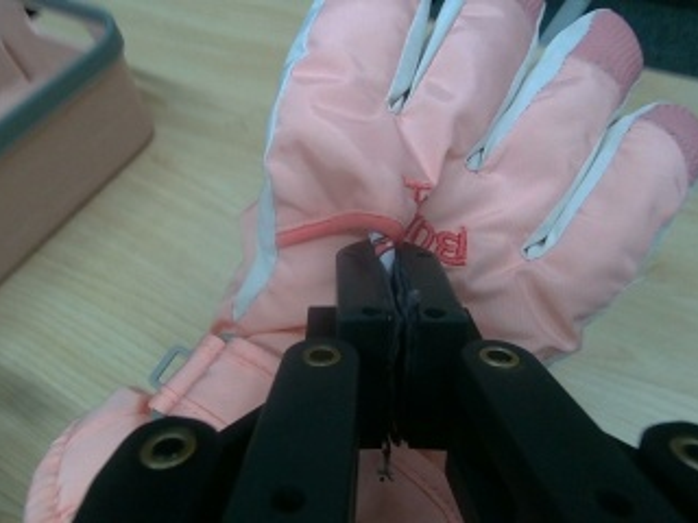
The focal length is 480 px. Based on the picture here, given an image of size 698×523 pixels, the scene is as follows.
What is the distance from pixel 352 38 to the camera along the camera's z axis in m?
0.116

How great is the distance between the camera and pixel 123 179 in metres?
0.348

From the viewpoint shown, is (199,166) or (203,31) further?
(203,31)

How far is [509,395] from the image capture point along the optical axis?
0.063m

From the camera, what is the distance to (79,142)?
0.308 metres

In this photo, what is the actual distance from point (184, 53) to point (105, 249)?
22.1 centimetres

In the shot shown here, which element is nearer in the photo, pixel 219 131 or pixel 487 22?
pixel 487 22

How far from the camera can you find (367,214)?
11.2 centimetres

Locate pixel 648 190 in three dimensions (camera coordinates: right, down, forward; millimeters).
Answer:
(70, -17, 112)

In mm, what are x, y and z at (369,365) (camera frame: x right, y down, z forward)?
(3, 17, 78)

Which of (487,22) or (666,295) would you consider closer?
(487,22)

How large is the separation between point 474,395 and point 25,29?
46.7 cm

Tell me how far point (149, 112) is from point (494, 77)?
1.132ft

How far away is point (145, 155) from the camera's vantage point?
361mm

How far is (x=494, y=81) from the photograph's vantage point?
0.123 m

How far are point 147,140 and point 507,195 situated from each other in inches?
12.71

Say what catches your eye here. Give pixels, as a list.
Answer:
- pink glove (441, 186)

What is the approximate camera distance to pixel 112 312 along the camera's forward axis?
11.26 inches
